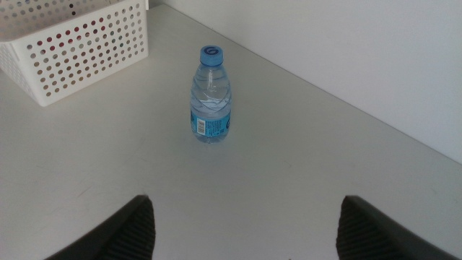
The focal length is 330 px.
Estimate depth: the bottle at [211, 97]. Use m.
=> Around 0.481 m
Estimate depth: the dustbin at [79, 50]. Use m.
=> Around 0.559 m
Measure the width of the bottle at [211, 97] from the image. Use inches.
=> Around 2.4 in
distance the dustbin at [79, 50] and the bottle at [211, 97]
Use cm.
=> Around 25.6 cm
